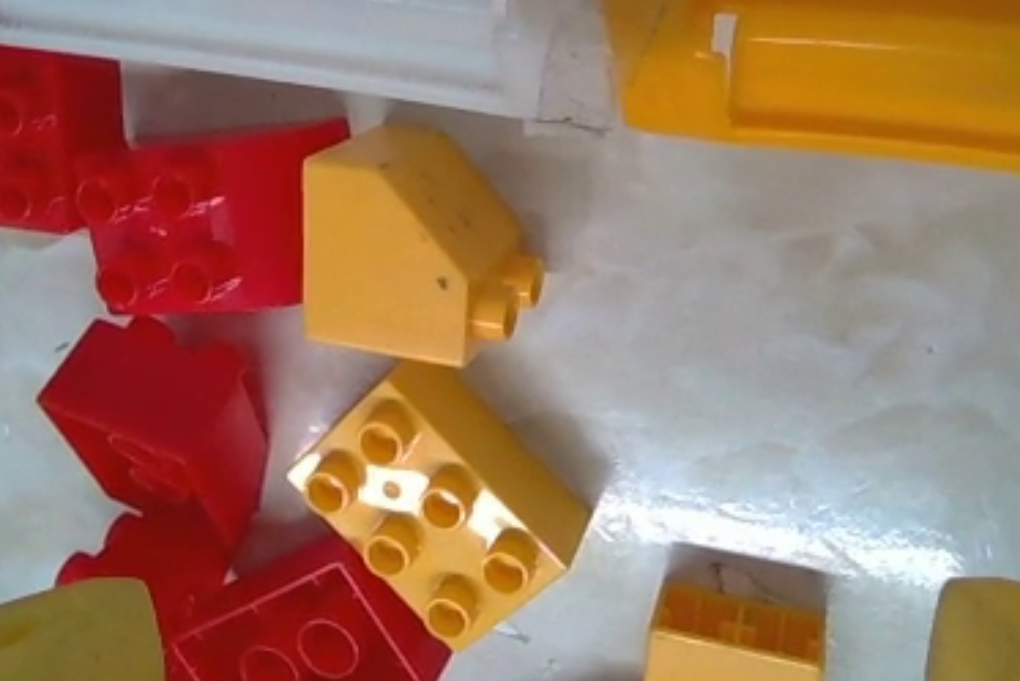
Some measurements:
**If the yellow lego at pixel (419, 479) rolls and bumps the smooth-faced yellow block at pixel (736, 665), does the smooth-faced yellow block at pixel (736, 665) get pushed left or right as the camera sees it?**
right

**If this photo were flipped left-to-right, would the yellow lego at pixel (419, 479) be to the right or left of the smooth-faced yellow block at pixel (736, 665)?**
right

